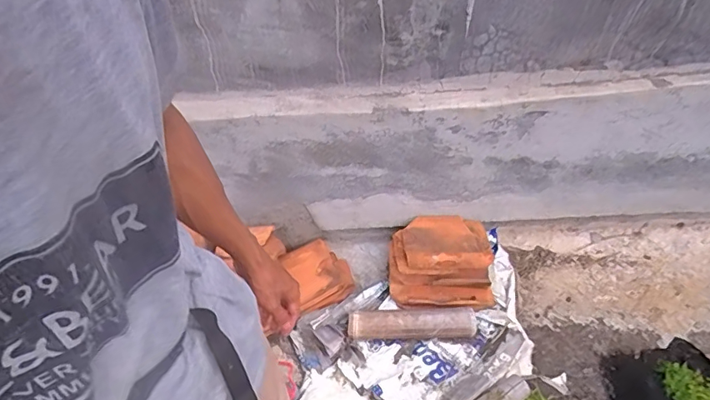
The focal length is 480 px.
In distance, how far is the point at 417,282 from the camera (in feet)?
4.554

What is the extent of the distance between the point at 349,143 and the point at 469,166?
14.16 inches

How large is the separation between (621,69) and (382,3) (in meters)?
0.627

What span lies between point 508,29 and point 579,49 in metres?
0.192

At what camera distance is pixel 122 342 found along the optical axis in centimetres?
32.6

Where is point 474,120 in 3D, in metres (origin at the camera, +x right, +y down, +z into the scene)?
(0.311, -0.207, 1.247)

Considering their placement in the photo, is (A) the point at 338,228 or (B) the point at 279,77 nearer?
(B) the point at 279,77

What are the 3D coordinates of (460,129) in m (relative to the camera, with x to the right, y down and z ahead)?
(0.278, -0.186, 1.263)

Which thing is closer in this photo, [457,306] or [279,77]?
[279,77]

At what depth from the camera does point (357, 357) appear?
1.365 meters

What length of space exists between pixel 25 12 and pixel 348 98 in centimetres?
105.5

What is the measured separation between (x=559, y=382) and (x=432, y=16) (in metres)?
1.038

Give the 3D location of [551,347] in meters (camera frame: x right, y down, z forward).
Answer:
(0.582, 0.438, 1.420)

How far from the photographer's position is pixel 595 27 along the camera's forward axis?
110.9 centimetres

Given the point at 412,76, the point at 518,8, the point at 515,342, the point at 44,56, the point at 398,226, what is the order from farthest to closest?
the point at 398,226 → the point at 515,342 → the point at 412,76 → the point at 518,8 → the point at 44,56

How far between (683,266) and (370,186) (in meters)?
1.081

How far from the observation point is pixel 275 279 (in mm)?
649

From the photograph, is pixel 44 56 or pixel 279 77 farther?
pixel 279 77

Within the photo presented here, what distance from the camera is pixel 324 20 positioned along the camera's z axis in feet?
3.520

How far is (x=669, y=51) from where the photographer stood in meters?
1.183

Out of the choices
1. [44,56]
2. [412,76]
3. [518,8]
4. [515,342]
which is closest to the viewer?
[44,56]

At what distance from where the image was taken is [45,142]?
0.203 metres

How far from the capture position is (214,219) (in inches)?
21.48
